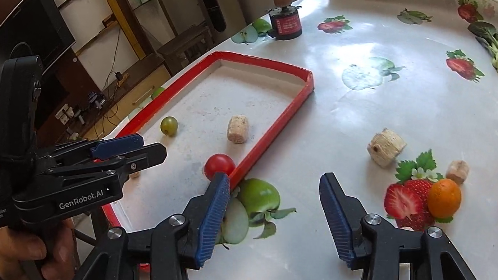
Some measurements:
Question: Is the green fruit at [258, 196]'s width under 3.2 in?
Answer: yes

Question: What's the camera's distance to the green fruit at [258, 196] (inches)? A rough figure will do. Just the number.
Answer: 8

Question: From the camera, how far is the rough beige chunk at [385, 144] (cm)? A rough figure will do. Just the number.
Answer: 18

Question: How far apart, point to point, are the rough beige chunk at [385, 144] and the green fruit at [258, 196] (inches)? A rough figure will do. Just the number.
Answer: 5

